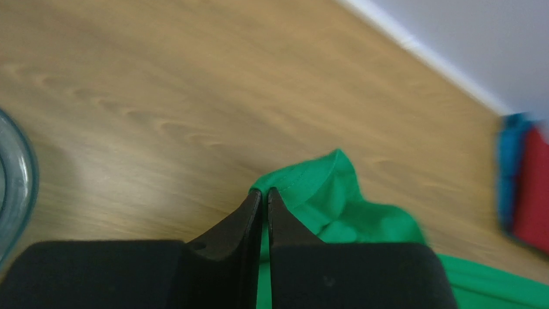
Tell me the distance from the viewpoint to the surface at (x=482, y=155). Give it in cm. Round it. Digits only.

57

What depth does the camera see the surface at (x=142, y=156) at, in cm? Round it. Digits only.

30

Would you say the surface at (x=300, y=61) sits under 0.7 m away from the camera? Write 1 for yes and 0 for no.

1

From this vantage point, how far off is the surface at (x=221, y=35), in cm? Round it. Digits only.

37

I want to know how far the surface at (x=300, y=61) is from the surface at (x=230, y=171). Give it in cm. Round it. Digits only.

20

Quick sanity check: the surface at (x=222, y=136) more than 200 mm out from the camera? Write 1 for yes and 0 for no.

1

